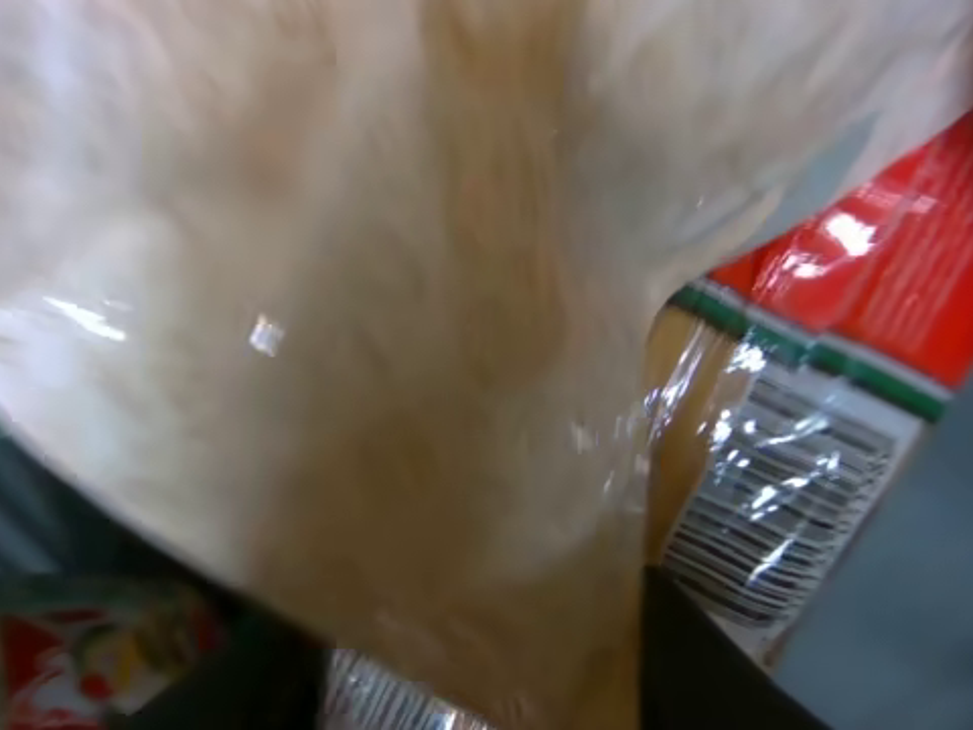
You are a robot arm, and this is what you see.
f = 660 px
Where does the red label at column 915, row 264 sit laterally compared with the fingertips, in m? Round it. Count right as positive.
0.06
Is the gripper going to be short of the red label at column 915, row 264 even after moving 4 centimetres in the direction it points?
No
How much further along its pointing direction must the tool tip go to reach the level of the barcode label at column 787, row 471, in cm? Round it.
1
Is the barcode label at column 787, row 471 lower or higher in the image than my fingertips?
Higher
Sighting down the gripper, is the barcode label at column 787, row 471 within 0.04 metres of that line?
No
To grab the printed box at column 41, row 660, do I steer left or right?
left
